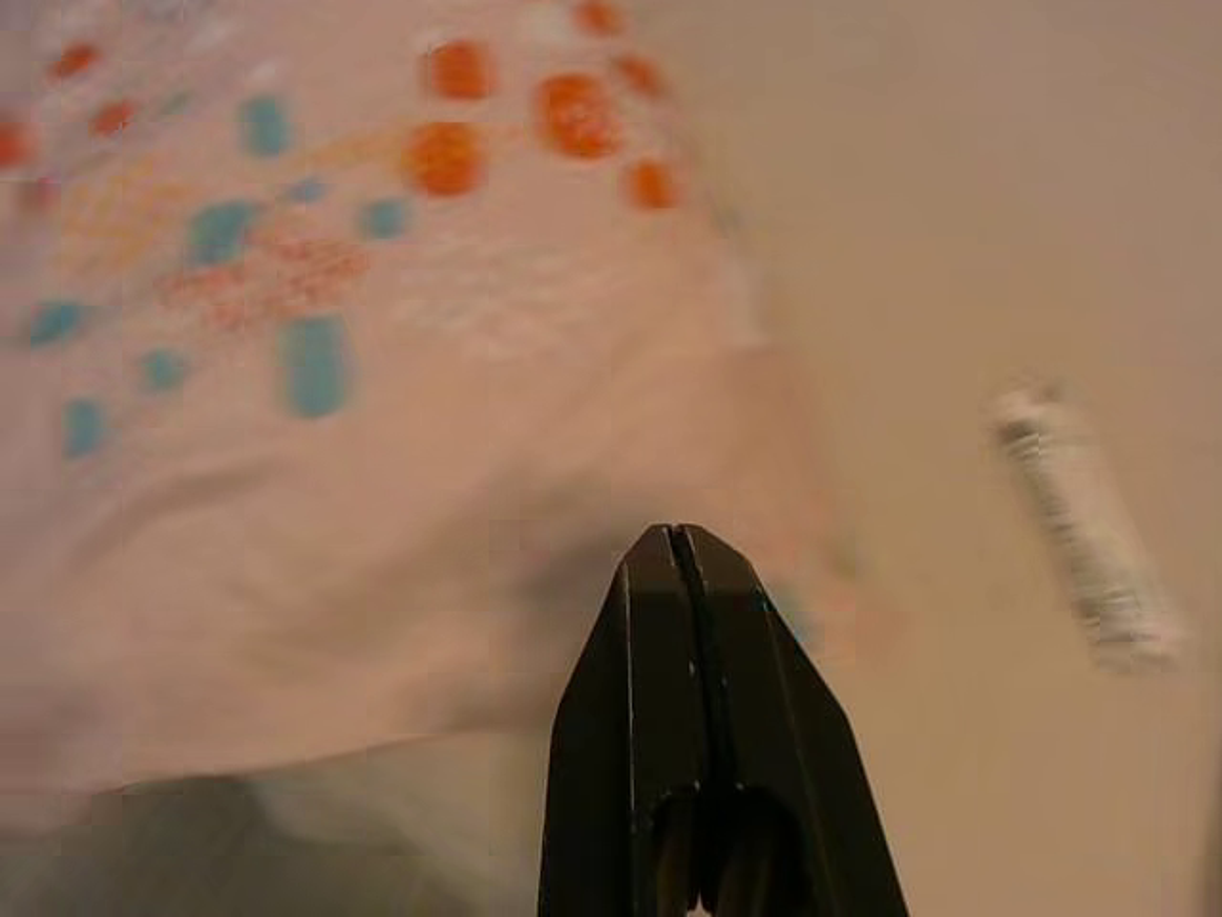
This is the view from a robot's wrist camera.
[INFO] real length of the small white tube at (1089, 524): 15 cm
